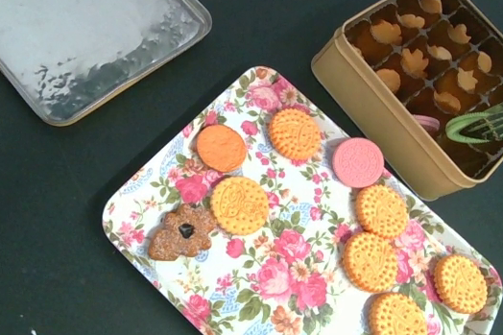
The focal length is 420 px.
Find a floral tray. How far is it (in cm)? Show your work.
Pixel: (265, 292)
Edge pixels: (175, 135), (366, 326)
Size in the image = √((366 − 175)² + (326 − 135)²) = 270 px
True size ≈ 21.3 cm
Distance from the camera = focal length × true size ÷ size in the image = 420 × 21.3 ÷ 270 = 33.1 cm
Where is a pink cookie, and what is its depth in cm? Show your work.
Pixel: (358, 162)
Edge pixels: (332, 163), (383, 163)
Size in the image = 383 − 332 = 51 px
True size ≈ 4.7 cm
Distance from the camera = focal length × true size ÷ size in the image = 420 × 4.7 ÷ 51 = 38.7 cm
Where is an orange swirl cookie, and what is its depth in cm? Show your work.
Pixel: (239, 203)
Edge pixels: (210, 205), (268, 205)
Size in the image = 268 − 210 = 58 px
True size ≈ 4.7 cm
Distance from the camera = focal length × true size ÷ size in the image = 420 × 4.7 ÷ 58 = 34.0 cm
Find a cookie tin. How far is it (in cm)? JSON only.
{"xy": [75, 11], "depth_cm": 37.3}
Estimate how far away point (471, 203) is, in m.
0.406
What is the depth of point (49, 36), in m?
0.356
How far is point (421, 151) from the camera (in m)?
0.361
